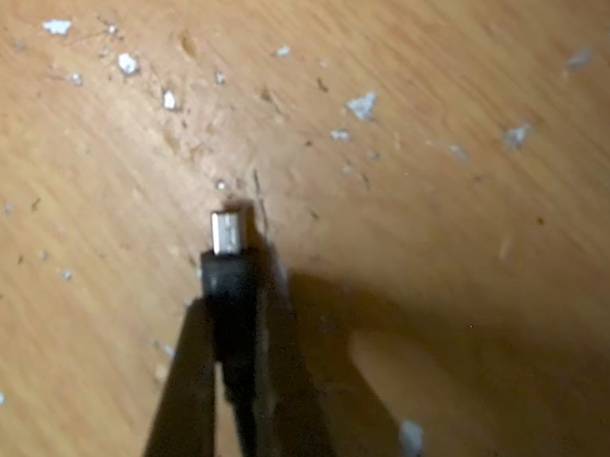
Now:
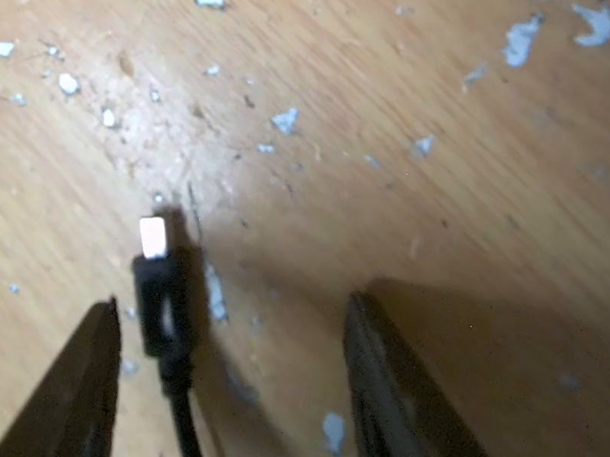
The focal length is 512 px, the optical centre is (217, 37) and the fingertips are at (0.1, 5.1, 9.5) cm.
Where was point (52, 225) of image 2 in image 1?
[108, 211]
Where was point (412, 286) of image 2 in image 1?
[502, 288]
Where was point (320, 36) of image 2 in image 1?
[401, 15]
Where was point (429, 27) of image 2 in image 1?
[525, 7]
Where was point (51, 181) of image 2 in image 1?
[107, 165]
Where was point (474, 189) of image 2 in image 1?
[576, 185]
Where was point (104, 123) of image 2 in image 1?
[165, 105]
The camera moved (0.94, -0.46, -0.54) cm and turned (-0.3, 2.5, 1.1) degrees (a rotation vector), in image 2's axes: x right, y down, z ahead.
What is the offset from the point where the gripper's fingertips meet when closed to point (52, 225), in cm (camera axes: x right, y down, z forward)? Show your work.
Same point in image 1: (108, 211)
Lens distortion: small
Without the rotation = (108, 211) rotated by (0.3, -2.5, -1.1) degrees = (88, 212)
Shift in x = 88 - 52 = 36 px
Pixels from centre = 88 - 217 = -129 px
Depth = (focal length * move right - pixels from centre * move ahead) / shift = (512 * 0.94 - (-129) * (-0.54)) / 36 = (481.28 - 69.66) / 36 = 411.62 / 36 = 11.4 cm
Right of the camera ~ -3.7 cm
Down from the camera ~ 3.9 cm
From the fingertips = (right, down, depth) - fingertips = (-3.7, 3.9, 11.4) - (0.1, 5.1, 9.5) = (-3.8, -1.2, 1.9) cm
Would the fingertips close on that exact spot? no
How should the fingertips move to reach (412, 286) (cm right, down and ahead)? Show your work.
Same point in image 1: (502, 288)
Lens distortion: small
Without the rotation = (502, 288) rotated by (0.3, -2.5, -1.1) degrees = (477, 274)
Shift in x = 477 - 412 = 65 px
Pixels from centre = 477 - 217 = 260 px
Depth = (focal length * move right - pixels from centre * move ahead) / shift = (512 * 0.94 - 260 * (-0.54)) / 65 = (481.28 - (-140.4)) / 65 = 621.68 / 65 = 9.6 cm
Right of the camera ~ 3.6 cm
Down from the camera ~ 4.3 cm
From the fingertips = (right, down, depth) - fingertips = (3.6, 4.3, 9.6) - (0.1, 5.1, 9.5) = (3.5, -0.8, 0.1) cm
Would the fingertips close on that exact spot? maybe
